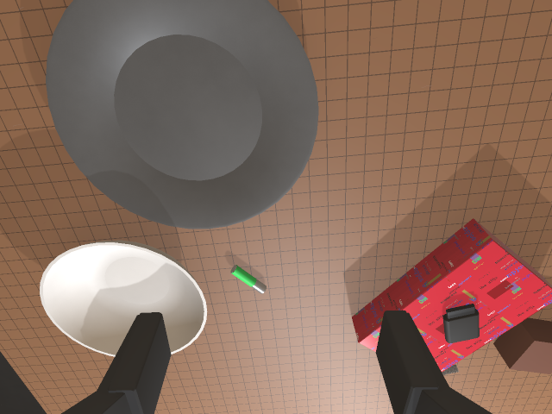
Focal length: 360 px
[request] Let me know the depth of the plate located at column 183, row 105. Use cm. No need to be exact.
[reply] Around 29 cm.
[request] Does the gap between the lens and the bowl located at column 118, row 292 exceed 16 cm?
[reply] Yep.
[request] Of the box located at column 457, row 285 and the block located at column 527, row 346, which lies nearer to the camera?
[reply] The box.
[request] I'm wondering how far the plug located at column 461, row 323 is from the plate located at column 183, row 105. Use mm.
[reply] Around 345 mm.
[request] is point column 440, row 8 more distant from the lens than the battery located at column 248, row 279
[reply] Nope.
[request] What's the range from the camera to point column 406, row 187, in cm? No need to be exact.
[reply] Around 34 cm.
